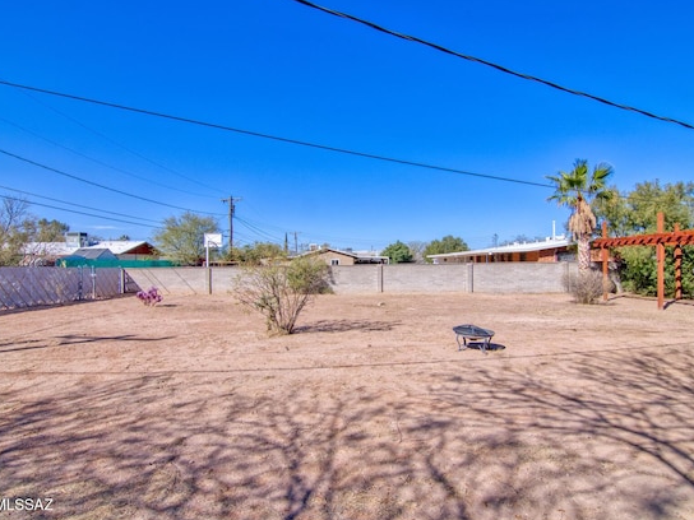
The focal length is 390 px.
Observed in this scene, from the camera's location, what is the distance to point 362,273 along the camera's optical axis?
22.6 meters

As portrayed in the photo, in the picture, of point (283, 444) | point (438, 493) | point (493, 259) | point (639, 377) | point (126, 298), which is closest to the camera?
point (438, 493)

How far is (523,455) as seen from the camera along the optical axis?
301 centimetres

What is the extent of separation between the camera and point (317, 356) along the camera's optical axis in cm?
640

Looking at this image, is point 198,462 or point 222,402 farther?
point 222,402

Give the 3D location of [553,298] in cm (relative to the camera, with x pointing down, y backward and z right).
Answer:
(180, -1781, 945)

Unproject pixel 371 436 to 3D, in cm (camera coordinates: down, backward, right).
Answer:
(153, -338, 22)

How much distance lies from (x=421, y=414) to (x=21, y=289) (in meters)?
18.8

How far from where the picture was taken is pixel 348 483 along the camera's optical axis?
266 centimetres

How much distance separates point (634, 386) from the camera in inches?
185

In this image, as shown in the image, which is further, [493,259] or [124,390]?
[493,259]

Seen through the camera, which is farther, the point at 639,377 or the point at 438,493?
the point at 639,377

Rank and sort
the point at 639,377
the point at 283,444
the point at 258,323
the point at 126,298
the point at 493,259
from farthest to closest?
1. the point at 493,259
2. the point at 126,298
3. the point at 258,323
4. the point at 639,377
5. the point at 283,444

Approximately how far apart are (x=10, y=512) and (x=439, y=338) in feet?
22.5

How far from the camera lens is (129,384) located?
4910 millimetres

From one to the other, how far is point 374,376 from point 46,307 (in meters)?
16.3

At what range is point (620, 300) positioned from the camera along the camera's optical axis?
1659 centimetres

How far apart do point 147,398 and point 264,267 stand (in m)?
4.04

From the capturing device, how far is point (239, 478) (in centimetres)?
273

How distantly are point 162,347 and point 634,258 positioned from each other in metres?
20.4

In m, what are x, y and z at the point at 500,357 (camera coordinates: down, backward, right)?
(1.57, -6.26, 2.47)

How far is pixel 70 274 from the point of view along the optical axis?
63.1 feet

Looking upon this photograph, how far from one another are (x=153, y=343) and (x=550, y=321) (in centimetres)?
965
